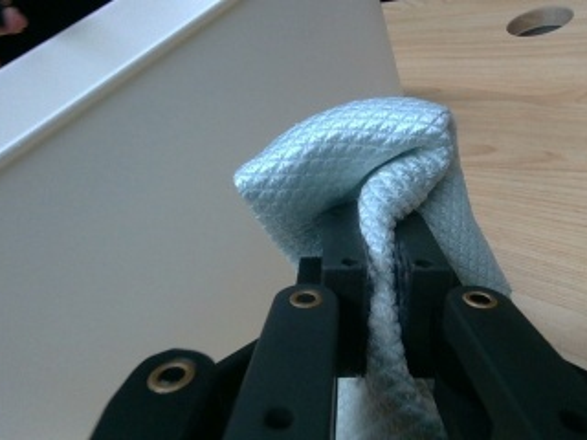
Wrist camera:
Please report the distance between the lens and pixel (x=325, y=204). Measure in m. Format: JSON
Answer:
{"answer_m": 0.099}
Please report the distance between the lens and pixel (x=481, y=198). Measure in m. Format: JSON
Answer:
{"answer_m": 0.219}
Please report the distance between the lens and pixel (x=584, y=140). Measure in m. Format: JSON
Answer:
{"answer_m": 0.214}
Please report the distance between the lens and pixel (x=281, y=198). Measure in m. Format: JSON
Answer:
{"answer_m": 0.095}
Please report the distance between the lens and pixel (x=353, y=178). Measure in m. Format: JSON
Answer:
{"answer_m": 0.095}
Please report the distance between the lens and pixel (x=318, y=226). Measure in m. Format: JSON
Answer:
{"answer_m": 0.104}
